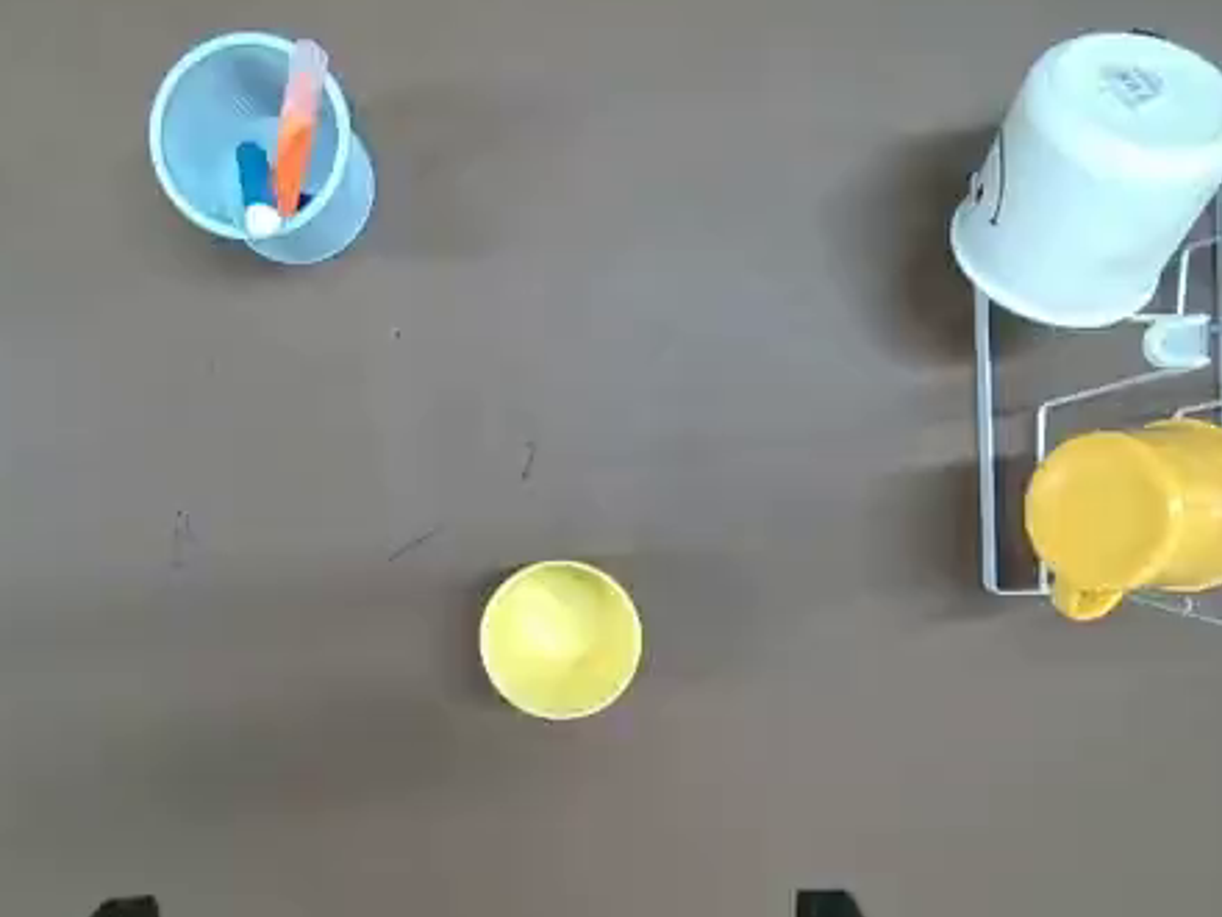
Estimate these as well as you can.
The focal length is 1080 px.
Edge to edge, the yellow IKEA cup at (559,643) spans 3.1 inches.
